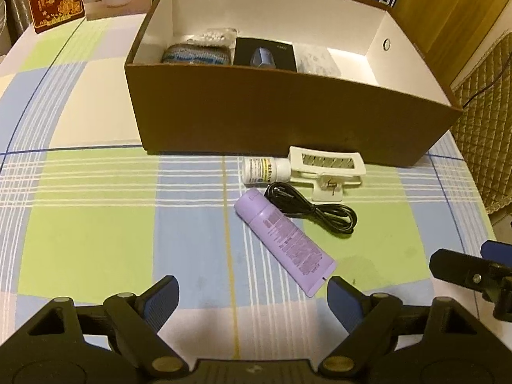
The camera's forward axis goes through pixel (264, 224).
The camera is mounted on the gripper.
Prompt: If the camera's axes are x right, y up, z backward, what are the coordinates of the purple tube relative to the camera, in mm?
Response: 50, -50, -262

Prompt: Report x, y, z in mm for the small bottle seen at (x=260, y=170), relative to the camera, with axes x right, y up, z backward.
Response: 7, 39, -286

